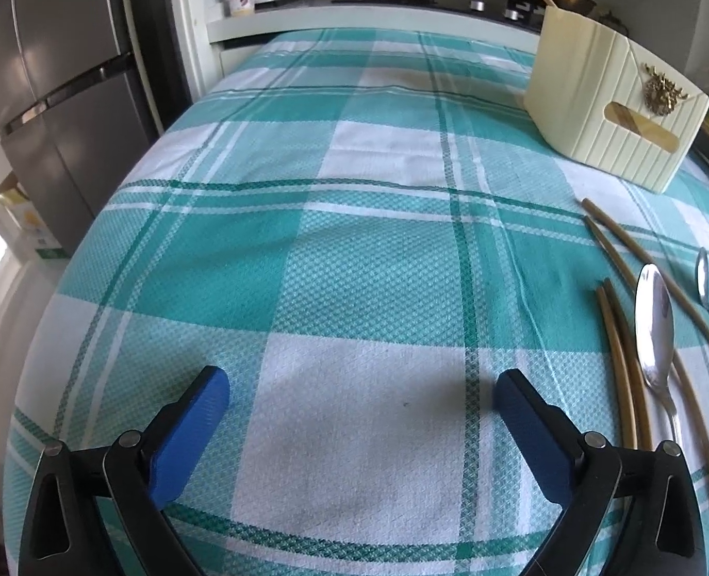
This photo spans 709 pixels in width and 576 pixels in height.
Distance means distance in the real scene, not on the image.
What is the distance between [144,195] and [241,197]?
0.257ft

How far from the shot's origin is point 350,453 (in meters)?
0.096

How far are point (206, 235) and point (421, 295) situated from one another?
0.112 m

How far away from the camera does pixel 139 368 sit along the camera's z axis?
110mm

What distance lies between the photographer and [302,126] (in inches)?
8.54

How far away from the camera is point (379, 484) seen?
3.55 inches

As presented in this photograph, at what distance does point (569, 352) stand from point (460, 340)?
0.053 m

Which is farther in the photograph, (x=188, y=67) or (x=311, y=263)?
(x=188, y=67)

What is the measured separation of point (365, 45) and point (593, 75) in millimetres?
360

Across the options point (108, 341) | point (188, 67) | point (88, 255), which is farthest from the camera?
point (188, 67)

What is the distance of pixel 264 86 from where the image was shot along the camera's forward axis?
27.9 centimetres

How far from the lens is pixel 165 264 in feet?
0.466

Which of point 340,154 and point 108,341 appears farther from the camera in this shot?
point 340,154

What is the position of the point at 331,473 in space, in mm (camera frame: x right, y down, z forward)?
(-8, 61, 92)

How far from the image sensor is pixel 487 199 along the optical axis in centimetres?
16.9

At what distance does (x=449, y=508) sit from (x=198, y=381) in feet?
0.309

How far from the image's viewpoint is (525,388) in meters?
0.088

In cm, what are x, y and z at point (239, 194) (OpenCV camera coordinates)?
(-6.7, -5.4, 17.2)

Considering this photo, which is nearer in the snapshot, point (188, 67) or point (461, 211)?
point (461, 211)

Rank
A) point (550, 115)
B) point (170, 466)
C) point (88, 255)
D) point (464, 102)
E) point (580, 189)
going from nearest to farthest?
point (170, 466) → point (88, 255) → point (580, 189) → point (550, 115) → point (464, 102)

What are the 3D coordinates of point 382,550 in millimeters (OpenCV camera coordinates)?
(8, 84, 76)

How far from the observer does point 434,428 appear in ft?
0.330

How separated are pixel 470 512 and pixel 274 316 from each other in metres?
0.105
